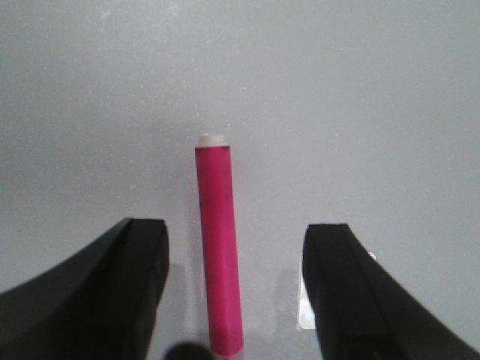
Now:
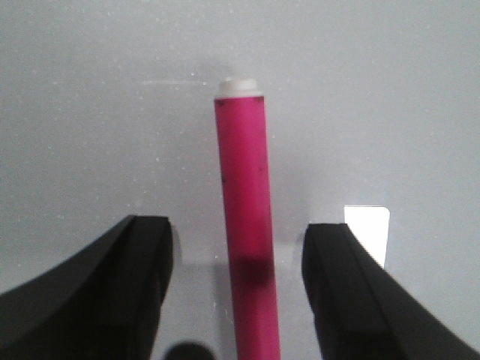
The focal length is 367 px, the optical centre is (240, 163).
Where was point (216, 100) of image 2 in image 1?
[196, 149]
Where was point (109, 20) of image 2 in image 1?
[123, 93]
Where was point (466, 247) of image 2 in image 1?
[385, 260]
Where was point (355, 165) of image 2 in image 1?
[298, 196]
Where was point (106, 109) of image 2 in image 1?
[117, 153]
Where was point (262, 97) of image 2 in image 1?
[228, 147]
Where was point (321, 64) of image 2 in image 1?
[271, 124]
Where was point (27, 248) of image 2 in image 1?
[52, 257]
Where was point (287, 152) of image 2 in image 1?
[248, 186]
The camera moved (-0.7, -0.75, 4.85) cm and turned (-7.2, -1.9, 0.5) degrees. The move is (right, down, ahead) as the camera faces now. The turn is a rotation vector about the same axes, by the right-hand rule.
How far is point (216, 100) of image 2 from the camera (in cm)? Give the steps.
Match in image 1: (196, 149)
Lens distortion: small
Without the rotation = (196, 149) rotated by (7.2, 1.9, -0.5) degrees = (208, 103)
Disparity in x = 208 - 216 = -8 px, too small to triangulate
Depth ≈ 11.4 cm
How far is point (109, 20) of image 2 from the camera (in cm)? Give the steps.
Match in image 1: (123, 93)
Lens distortion: small
Without the rotation = (123, 93) rotated by (7.2, 1.9, -0.5) degrees = (132, 46)
Disparity in y = 46 - 20 = 26 px
Pixels from centre = 46 - 163 = -117 px
Depth = (focal length × move down - pixels from centre × move ahead) / disparity = (367 × (-0.75) - (-117) × 4.85) / 26 = (-275.25 - (-567.45)) / 26 = 292.2 / 26 = 11.2 cm
